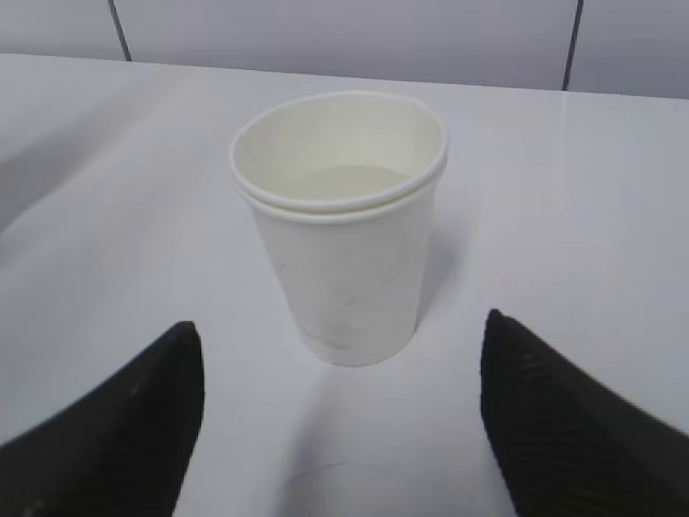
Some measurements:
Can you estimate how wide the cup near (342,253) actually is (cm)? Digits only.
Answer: 6.1
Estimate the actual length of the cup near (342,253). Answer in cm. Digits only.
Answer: 10.2
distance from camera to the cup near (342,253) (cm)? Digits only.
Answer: 16.4
